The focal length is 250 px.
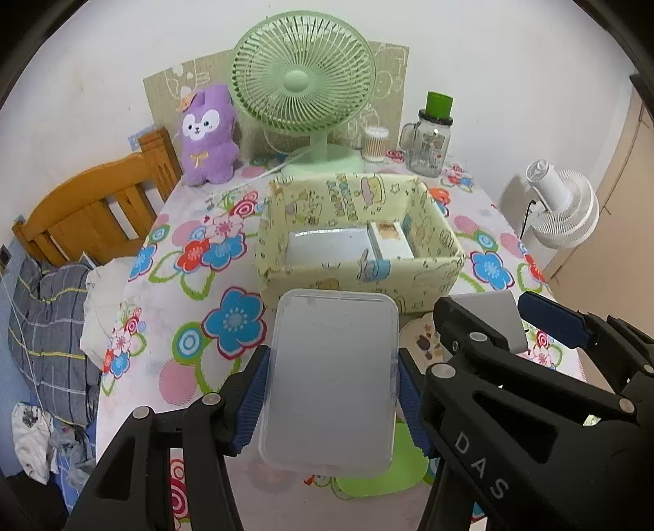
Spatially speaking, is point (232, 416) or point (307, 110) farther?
point (307, 110)

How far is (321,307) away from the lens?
0.114m

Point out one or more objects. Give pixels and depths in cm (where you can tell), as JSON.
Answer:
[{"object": "round cartoon compact", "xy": [421, 339], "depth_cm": 26.4}, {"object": "yellow cartoon-print storage bin", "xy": [360, 282], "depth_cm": 21.8}, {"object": "clear plastic case", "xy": [331, 368]}, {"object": "wooden chair", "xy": [90, 213]}]

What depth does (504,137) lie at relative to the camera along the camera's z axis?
51.9cm

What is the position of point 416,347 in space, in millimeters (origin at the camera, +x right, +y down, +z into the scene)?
(95, 68, 259)

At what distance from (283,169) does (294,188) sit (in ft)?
0.734

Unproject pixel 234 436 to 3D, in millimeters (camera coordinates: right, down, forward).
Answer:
(-29, 45, 61)

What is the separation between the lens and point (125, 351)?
253 millimetres

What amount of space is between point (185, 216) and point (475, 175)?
0.797m

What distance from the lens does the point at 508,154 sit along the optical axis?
1.859 ft

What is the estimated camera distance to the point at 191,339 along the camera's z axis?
0.891ft

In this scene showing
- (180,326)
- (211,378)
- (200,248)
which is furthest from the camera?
(200,248)

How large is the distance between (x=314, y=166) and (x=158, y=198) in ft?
1.554

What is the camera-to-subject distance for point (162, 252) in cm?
35.9

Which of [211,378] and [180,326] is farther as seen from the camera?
[180,326]

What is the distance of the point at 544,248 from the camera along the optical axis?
3.117 feet

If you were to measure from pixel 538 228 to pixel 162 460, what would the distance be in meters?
0.911

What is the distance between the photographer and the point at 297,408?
0.094 m
